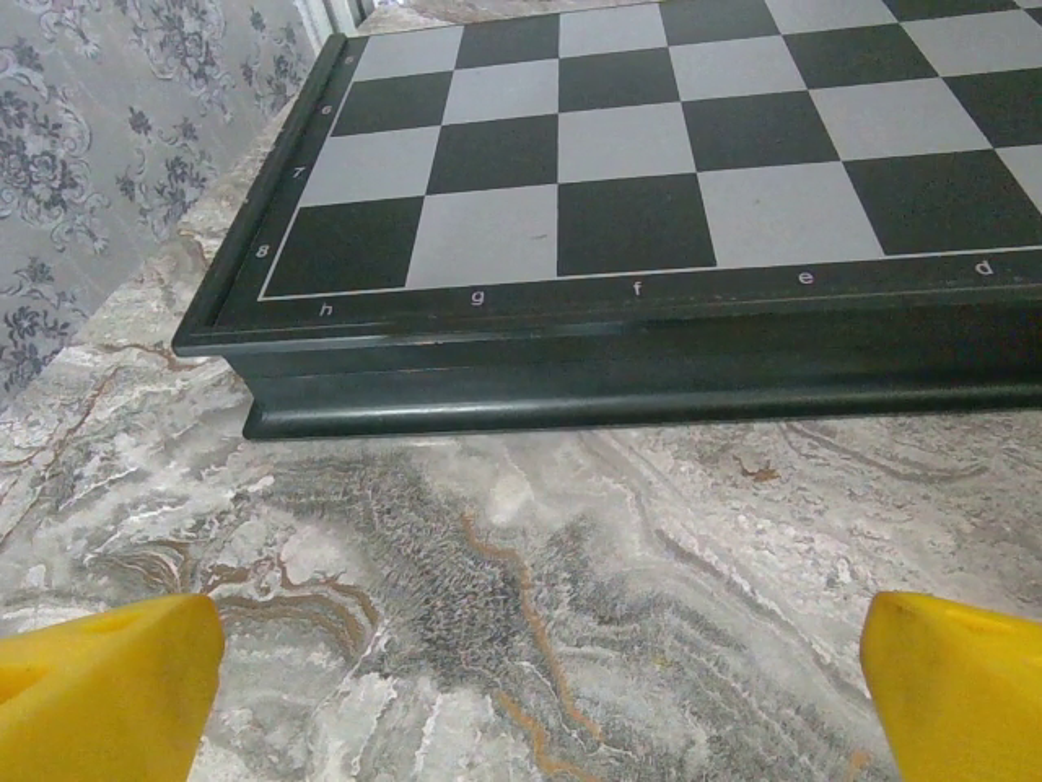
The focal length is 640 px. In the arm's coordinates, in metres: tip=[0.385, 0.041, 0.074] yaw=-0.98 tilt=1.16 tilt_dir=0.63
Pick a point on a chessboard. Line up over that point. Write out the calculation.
Chessboard: pixel (529, 186)
Where the gripper would land: (563, 728)
Offset right in the picture ≈ -0.003 m
Offset up in the picture ≈ 0.134 m
Picture right, in the arm's axes = (cos(yaw), sin(yaw)) = (cos(-0.98), sin(-0.98)) = (0.557, -0.830)
Picture up, in the arm's axes = (-sin(yaw), cos(yaw)) = (0.830, 0.557)
Move = offset right × picture right + offset up × picture up = -0.003 × (0.557, -0.830) + 0.134 × (0.830, 0.557) = (0.110, 0.077) m
Goal = tip + move = (0.385, 0.041) + (0.110, 0.077) = (0.495, 0.118) m
Length of the move = √(0.110² + 0.077²) = 0.134 m
Lined up to begin with (within 0.02 m)? 0.134 ≥ 0.02, so no
